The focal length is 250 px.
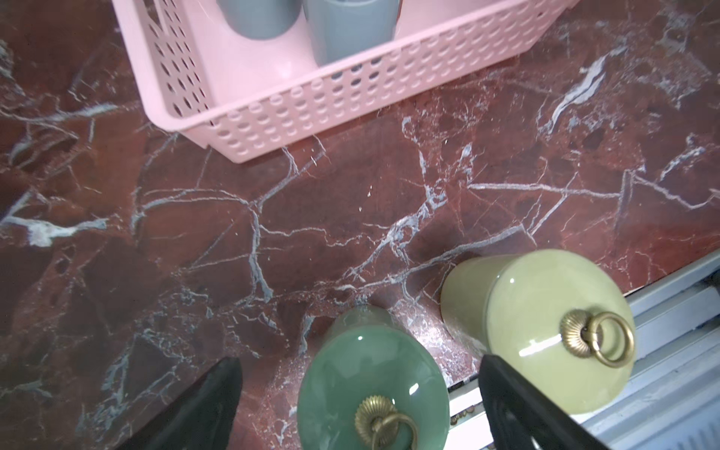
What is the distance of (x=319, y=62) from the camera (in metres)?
0.24

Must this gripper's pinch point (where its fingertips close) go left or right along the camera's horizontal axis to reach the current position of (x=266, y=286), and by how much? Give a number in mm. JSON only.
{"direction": "left", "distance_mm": 81}

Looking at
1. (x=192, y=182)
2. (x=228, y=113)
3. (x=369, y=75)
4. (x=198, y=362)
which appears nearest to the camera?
(x=228, y=113)

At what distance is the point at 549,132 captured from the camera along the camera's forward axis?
0.811 feet

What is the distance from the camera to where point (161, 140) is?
236mm

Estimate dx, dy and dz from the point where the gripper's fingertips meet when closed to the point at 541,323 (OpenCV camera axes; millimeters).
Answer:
(95, -2, 37)

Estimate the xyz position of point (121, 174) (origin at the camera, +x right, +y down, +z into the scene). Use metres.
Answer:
(-0.218, -0.042, 0.230)

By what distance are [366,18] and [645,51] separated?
1.005 ft

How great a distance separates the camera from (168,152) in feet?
0.77

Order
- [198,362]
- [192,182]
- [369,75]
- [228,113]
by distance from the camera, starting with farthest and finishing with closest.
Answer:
[192,182], [198,362], [369,75], [228,113]

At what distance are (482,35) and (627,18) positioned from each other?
0.712 ft

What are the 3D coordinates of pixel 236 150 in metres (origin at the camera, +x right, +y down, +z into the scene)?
(-0.100, -0.056, 0.204)

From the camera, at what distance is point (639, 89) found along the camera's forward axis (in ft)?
0.84

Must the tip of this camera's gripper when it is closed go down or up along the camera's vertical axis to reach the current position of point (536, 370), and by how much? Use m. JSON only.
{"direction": "down", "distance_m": 0.020}

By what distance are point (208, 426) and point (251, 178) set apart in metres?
0.19

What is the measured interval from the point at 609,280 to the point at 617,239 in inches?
5.46

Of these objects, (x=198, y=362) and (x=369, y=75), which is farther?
(x=198, y=362)

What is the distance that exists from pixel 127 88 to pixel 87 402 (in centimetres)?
26.1

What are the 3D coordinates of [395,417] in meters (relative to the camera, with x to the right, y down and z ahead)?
(0.017, 0.084, 0.117)

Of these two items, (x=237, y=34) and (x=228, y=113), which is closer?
(x=228, y=113)

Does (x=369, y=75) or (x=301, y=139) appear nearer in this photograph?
(x=369, y=75)

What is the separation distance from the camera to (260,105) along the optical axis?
0.532 feet

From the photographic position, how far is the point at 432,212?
23.4 centimetres

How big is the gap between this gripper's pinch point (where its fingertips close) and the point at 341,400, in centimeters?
4.4

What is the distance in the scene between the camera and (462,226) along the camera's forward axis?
0.23 metres

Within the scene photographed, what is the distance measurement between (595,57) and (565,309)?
0.904ft

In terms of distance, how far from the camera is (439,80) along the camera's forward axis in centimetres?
23.4
